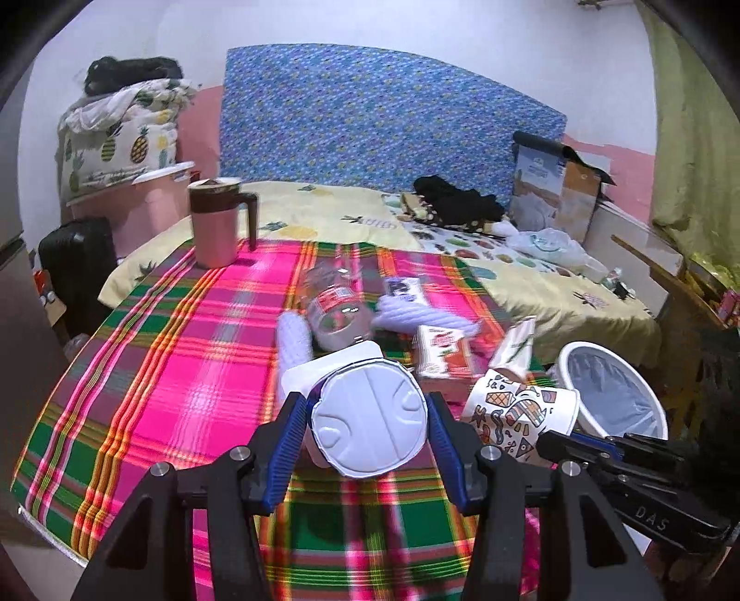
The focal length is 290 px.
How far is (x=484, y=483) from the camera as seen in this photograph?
0.065m

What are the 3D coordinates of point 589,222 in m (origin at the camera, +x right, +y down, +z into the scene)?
(1.215, -0.556, 1.127)

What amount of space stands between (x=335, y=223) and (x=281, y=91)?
890 millimetres

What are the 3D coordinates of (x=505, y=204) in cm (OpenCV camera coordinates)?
(82.2, -71.1, 144.0)

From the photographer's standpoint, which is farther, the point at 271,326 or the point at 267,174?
the point at 267,174

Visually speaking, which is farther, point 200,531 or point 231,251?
point 231,251

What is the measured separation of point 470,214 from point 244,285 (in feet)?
3.427

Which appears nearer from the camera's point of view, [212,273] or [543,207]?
[212,273]

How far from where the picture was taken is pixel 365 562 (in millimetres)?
133

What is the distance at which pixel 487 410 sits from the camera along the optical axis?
173 millimetres

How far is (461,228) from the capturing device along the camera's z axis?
3.678ft

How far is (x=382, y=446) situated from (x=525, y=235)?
125.6 cm

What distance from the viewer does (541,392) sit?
0.164 m

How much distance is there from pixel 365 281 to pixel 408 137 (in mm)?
1211

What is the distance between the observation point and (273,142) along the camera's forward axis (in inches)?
46.69

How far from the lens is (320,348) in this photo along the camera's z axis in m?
0.288

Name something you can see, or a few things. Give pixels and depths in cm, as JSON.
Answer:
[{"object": "white yogurt tub", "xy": [366, 416], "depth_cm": 10.1}]

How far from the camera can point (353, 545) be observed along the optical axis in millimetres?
143
